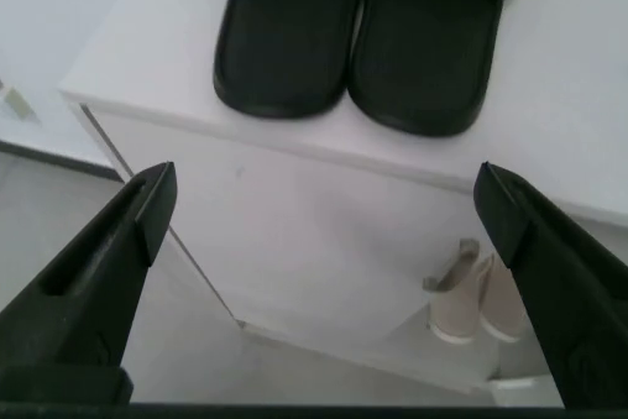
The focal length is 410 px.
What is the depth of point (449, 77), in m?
0.232
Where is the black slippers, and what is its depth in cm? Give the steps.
Location: (283, 42)
Opposite edges: (216, 55), (492, 55)
Apparent size = 492 − 216 = 276 px
Real size ≈ 16.4 cm
Distance from the camera = focal length × real size ÷ apparent size = 410 × 16.4 ÷ 276 = 24.4 cm
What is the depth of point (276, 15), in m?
0.247
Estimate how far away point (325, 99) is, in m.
0.237
